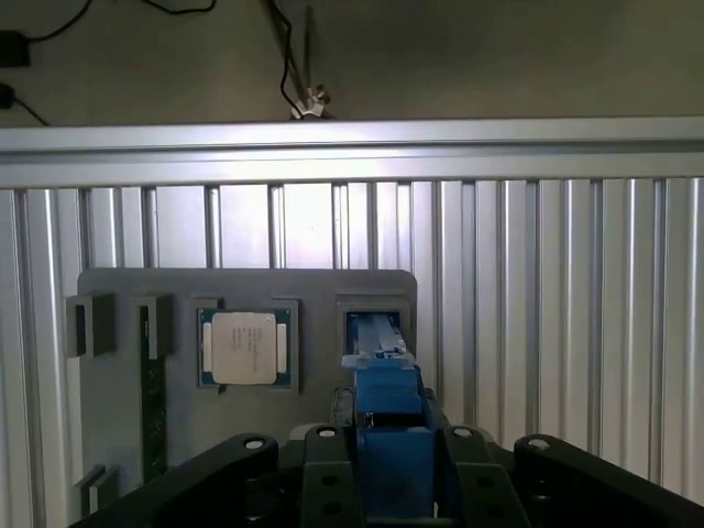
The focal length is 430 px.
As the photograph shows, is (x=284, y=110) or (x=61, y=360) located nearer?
(x=61, y=360)

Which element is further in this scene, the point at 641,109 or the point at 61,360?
the point at 641,109

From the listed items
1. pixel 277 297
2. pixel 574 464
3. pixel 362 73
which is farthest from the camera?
pixel 362 73

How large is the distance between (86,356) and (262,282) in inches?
4.20

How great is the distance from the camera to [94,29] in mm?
1068

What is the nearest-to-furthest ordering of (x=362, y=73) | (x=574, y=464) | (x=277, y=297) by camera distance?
(x=574, y=464), (x=277, y=297), (x=362, y=73)

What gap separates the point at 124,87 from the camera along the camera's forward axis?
1074 mm

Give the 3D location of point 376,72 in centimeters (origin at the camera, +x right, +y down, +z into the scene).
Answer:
(6.2, -48.6, 106.4)

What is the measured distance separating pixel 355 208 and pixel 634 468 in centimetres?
24.4

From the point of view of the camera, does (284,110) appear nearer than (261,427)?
No

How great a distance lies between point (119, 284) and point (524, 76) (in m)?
1.101

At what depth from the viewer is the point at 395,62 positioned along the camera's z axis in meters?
1.063

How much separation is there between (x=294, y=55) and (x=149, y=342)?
997mm

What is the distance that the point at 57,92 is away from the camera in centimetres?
107.5

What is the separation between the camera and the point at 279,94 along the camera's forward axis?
1081 millimetres

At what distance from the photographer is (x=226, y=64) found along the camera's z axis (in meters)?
1.075

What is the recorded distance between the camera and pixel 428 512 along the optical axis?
110 mm

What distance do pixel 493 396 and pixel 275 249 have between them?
0.545ft

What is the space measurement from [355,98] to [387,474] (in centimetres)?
106.6

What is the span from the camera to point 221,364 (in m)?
0.250

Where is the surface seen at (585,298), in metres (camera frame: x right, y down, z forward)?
(0.148, 0.019, 0.272)

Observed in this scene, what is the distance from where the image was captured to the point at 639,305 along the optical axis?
27.3cm

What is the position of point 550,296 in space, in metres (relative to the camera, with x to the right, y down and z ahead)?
(0.126, 0.017, 0.272)
